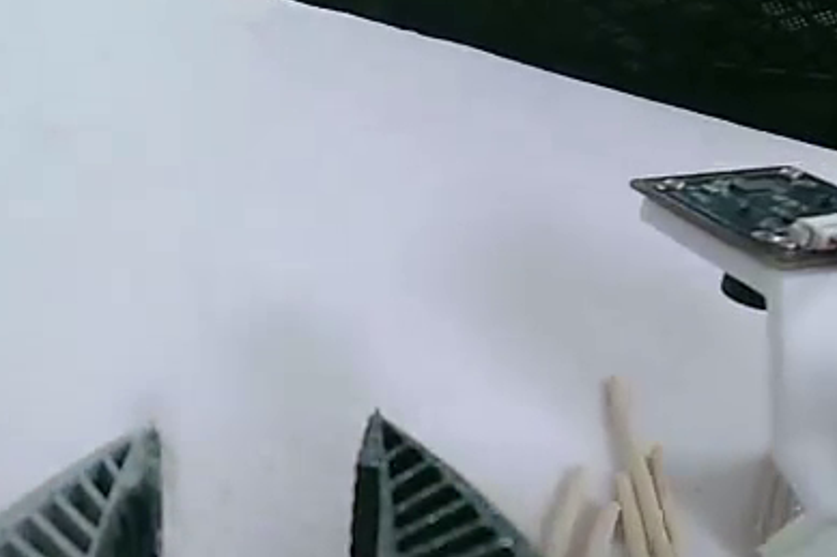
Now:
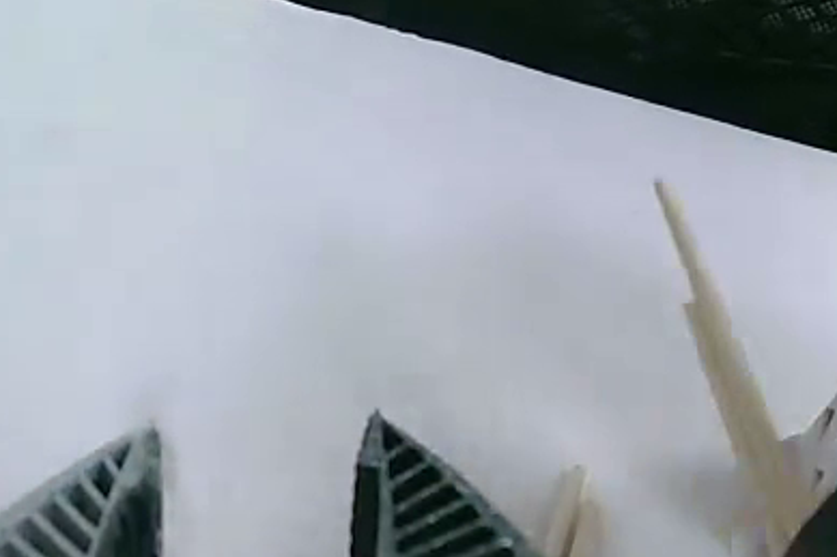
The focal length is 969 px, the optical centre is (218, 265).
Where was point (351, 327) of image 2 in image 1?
[353, 327]
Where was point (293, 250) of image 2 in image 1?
[294, 249]
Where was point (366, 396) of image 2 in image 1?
[368, 396]
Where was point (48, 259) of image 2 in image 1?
[48, 257]
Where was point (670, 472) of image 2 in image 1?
[673, 472]
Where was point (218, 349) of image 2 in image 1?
[219, 348]
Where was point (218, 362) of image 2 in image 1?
[219, 361]
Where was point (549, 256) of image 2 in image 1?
[551, 257]
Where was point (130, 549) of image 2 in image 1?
on the gripper
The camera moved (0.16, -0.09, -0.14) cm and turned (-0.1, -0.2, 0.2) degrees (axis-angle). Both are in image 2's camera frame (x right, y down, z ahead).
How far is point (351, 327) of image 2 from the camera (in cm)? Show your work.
Same point in image 1: (353, 327)
Lens distortion: small
Corrected for the turn = (353, 327) rotated by (0.1, 0.2, -0.2) degrees = (357, 325)
Shift in x = 357 - 351 = 6 px, too small to triangulate
Depth ≈ 33.1 cm
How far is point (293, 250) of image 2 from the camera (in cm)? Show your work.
Same point in image 1: (294, 249)
Lens distortion: small
Corrected for the turn = (294, 249) rotated by (0.1, 0.2, -0.2) degrees = (297, 247)
Shift in x = 297 - 293 = 4 px, too small to triangulate
Depth ≈ 35.9 cm
